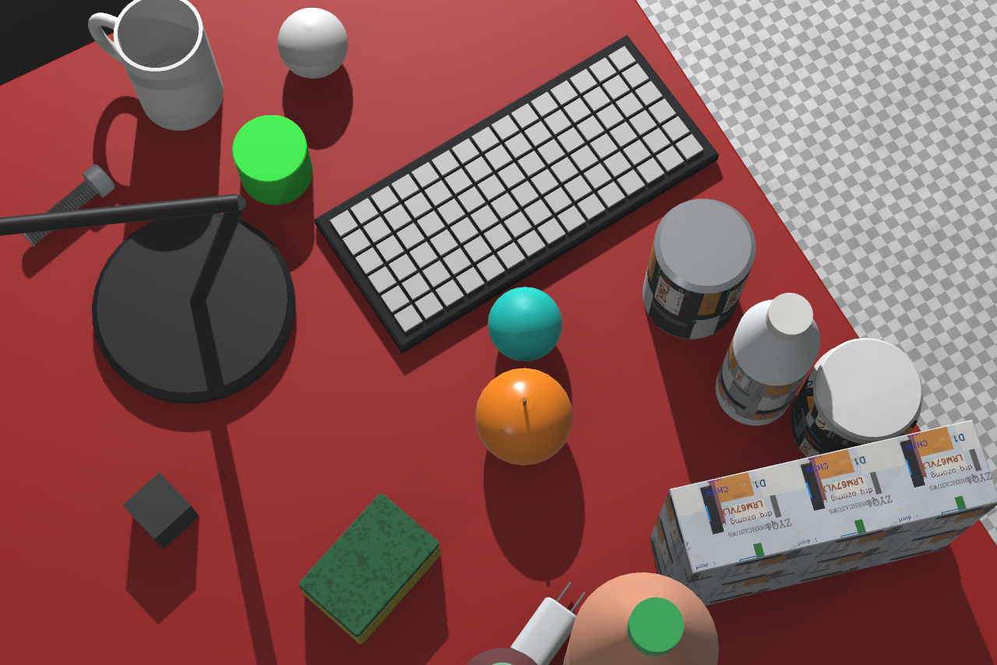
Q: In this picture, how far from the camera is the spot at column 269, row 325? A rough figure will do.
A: 1.3 metres
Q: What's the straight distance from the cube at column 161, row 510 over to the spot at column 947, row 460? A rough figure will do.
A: 0.6 metres
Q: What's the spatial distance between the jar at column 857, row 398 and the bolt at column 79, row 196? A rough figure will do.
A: 0.6 metres
